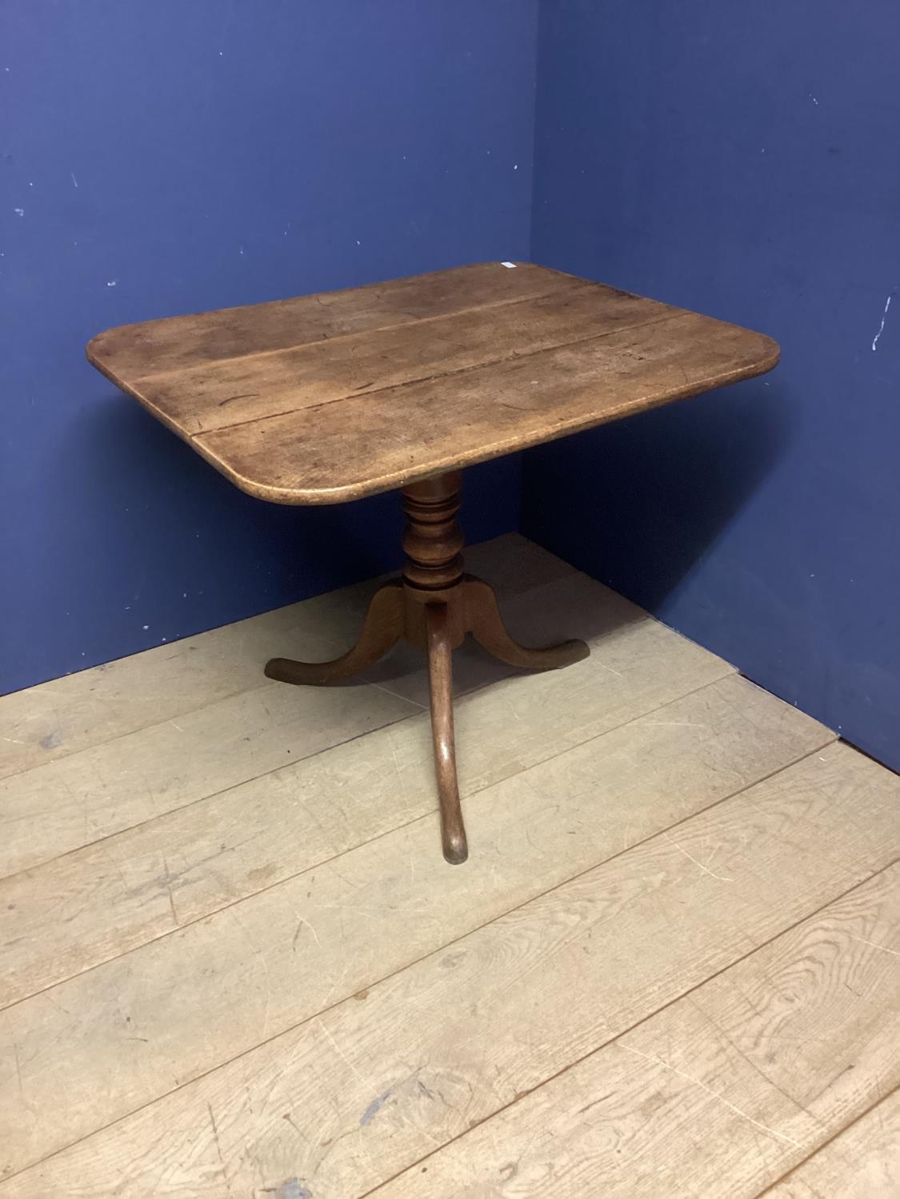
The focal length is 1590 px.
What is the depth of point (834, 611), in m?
2.496
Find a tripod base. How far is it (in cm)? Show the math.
Location: (434, 631)
Opposite edges: (431, 479), (449, 861)
Span in the image = √((449 − 431)² + (861 − 479)²) = 382 px
Physical span ≈ 58.9 cm
Distance from the camera = focal length × physical span ÷ span in the image = 1590 × 58.9 ÷ 382 = 245.2 cm
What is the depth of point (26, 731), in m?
2.597
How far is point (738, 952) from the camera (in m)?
2.152
